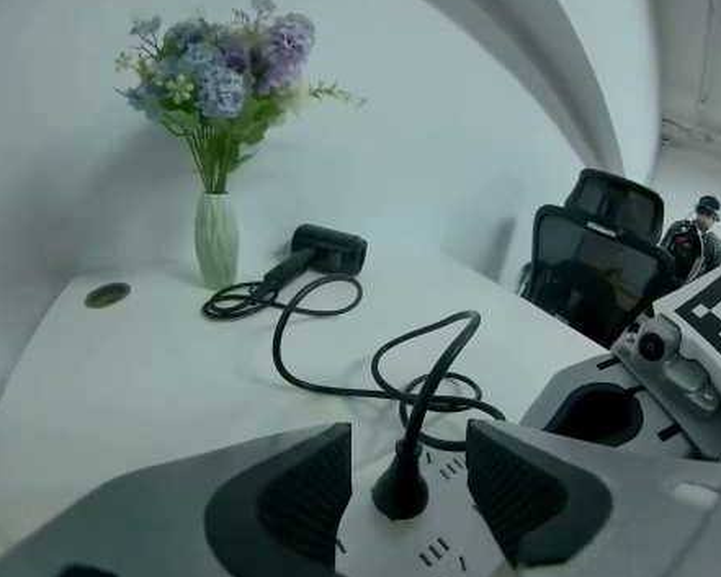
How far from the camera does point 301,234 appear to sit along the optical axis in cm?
42.7

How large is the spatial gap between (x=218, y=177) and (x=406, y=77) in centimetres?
43.3

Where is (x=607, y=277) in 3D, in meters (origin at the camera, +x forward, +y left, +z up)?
(0.586, -0.832, 0.046)

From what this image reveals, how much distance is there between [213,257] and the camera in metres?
0.314

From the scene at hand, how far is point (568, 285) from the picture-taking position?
2.429 ft

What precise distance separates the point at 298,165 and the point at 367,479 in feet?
1.550

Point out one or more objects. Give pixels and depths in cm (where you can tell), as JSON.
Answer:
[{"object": "white power strip", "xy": [438, 566]}, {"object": "plug", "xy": [401, 486], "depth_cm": 9.7}]

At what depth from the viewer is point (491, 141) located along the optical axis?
61.7 centimetres

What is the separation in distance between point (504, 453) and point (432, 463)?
0.307 feet

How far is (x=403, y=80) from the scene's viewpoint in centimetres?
43.3

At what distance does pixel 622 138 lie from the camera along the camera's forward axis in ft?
2.478

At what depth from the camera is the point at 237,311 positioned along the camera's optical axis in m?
0.289

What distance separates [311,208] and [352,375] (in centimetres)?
35.7

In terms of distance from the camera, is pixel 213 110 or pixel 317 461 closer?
pixel 317 461

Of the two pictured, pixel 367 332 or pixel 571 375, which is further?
pixel 367 332

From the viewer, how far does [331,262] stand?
0.427m

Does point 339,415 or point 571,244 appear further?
point 571,244

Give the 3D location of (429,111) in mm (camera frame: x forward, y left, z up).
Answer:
(493, -143, 417)
